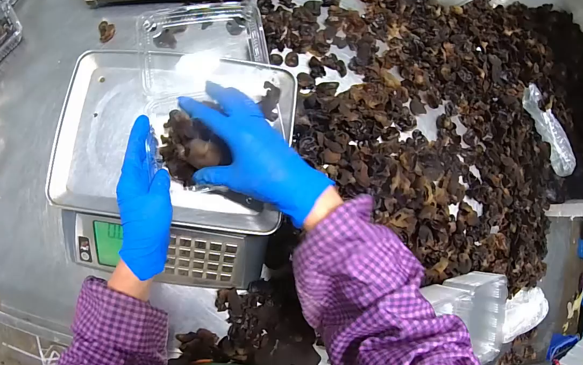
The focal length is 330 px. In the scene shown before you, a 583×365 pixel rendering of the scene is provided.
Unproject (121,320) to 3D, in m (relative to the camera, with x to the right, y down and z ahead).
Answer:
(-0.172, 0.137, 0.282)

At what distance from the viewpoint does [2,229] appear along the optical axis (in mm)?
431

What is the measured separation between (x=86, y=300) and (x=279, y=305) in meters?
0.310

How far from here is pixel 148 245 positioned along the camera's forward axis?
1.030ft

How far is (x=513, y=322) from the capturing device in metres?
0.591

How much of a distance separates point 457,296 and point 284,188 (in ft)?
1.186

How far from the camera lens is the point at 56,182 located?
0.372 m

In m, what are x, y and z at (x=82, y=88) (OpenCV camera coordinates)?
(-0.297, -0.149, 0.398)

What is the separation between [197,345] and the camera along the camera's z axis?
0.464 metres

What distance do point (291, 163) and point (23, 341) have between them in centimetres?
154.2

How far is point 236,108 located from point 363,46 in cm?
38.5

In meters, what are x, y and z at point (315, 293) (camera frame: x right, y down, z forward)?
(0.028, 0.125, 0.359)

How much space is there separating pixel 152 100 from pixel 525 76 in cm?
78.8

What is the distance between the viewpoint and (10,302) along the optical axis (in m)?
0.415

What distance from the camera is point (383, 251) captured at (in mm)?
329

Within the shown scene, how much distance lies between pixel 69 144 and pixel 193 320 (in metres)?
0.341

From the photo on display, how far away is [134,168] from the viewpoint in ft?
1.103

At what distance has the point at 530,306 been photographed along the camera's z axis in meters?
0.602
